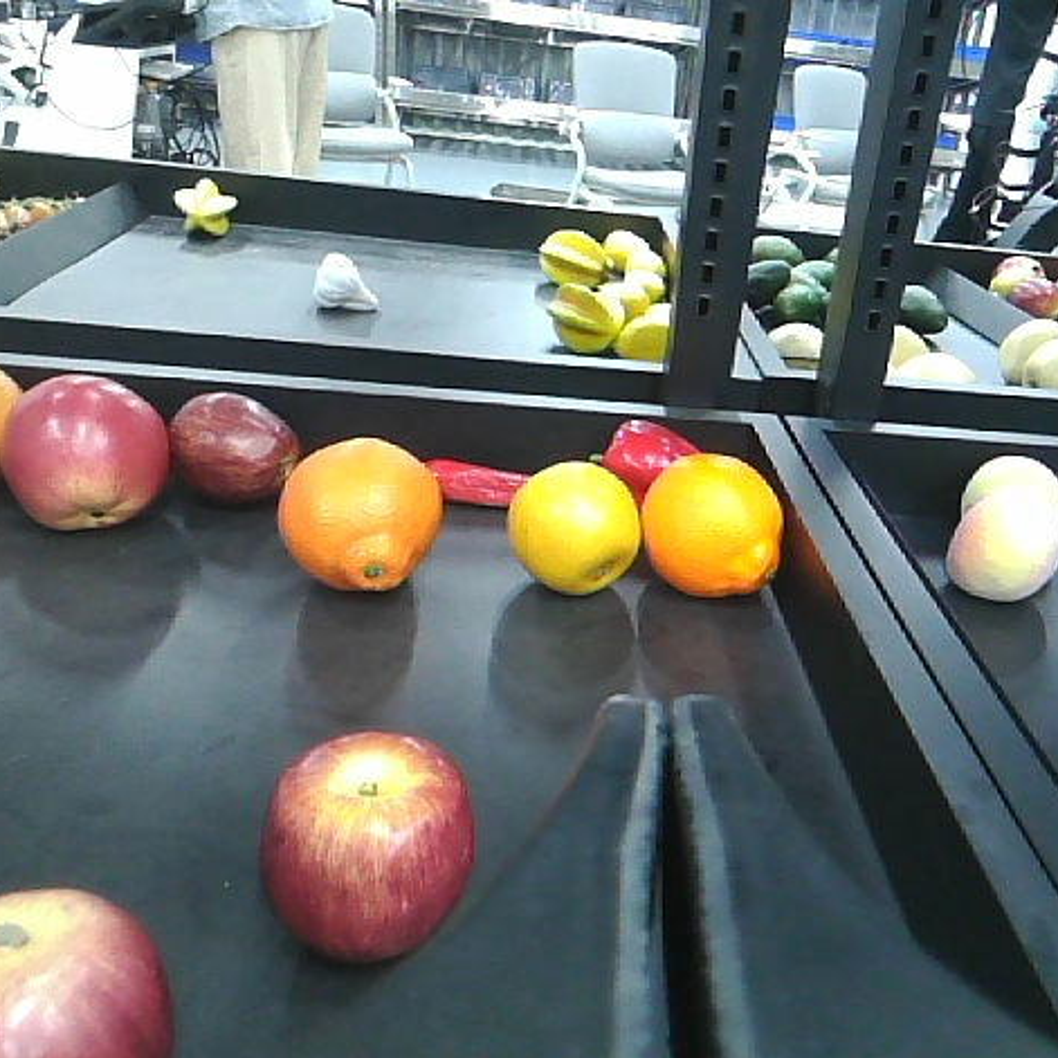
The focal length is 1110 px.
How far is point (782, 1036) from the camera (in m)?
0.061
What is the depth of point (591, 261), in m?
1.420
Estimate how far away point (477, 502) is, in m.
0.813
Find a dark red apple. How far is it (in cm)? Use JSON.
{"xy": [232, 450], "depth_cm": 74.2}
